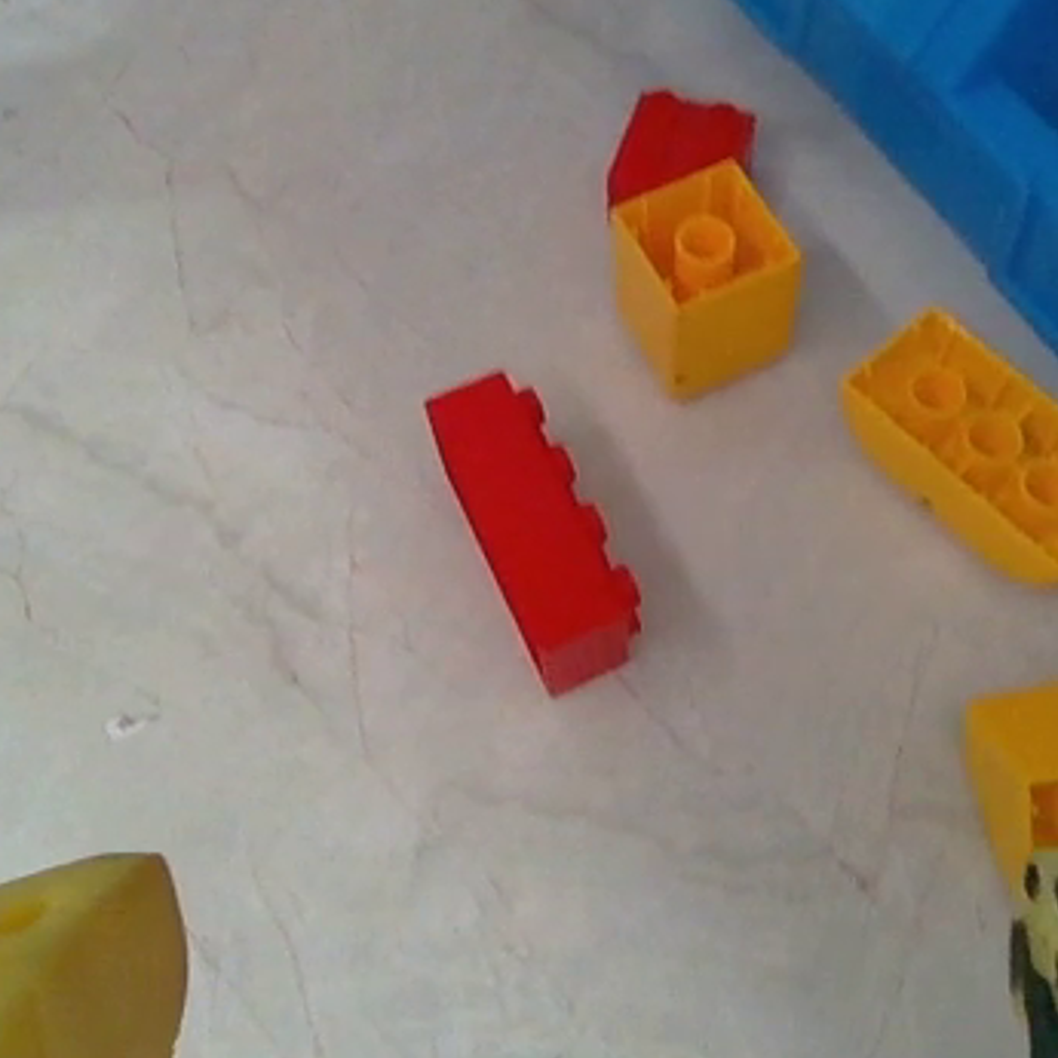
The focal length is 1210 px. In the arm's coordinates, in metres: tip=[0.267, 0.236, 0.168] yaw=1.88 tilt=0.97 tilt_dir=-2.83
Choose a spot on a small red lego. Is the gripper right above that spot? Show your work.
Small red lego: at (575, 605)
Where the gripper would land: (596, 1053)
Offset right in the image ≈ -0.003 m
Offset up in the image ≈ 0.079 m
Image right, in the arm's axes = (cos(yaw), sin(yaw)) = (cos(1.88), sin(1.88)) = (-0.304, 0.953)
Image up, in the arm's axes = (-sin(yaw), cos(yaw)) = (-0.953, -0.304)
Move = offset right · image right + offset up · image up = -0.003 · (-0.304, 0.953) + 0.079 · (-0.953, -0.304) = (-0.074, -0.027) m
Goal = tip + move = (0.267, 0.236) + (-0.074, -0.027) = (0.193, 0.209) m
Distance to move = √((-0.074)² + (-0.027)²) = 0.079 m
Lined up (within 0.02 m)? 0.079 ≥ 0.02, so no
